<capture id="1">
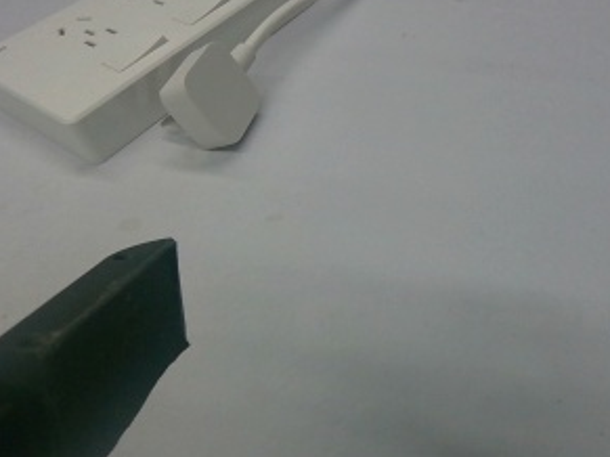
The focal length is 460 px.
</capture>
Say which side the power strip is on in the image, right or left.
Left
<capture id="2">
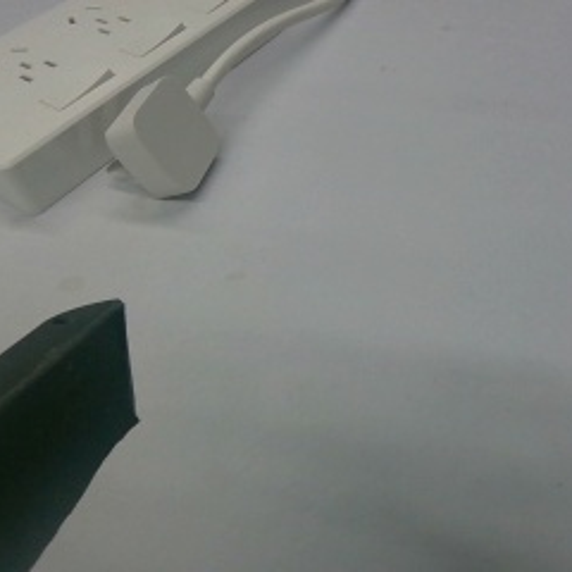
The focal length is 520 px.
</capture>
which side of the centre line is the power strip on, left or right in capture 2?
Left
